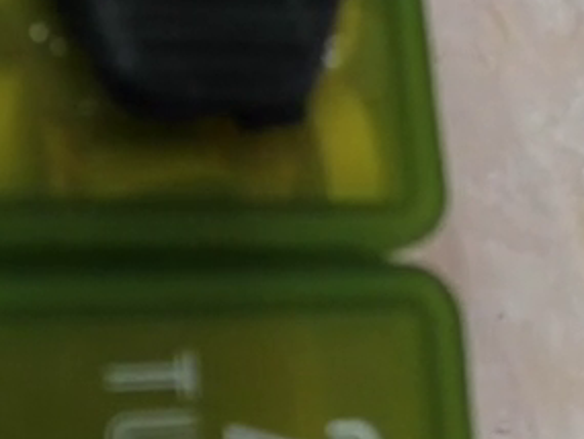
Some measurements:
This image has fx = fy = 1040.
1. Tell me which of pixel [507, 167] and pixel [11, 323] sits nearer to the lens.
Pixel [11, 323]
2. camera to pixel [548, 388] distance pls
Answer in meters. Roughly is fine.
Around 0.31 m
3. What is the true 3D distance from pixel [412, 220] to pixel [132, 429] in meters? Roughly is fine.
Around 0.03 m
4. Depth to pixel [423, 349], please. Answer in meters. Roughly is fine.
Around 0.08 m
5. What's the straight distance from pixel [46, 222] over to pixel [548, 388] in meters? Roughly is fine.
Around 0.26 m
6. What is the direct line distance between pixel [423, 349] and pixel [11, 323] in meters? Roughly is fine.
Around 0.03 m
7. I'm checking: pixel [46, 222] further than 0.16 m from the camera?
No
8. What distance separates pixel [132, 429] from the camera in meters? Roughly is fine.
Around 0.07 m
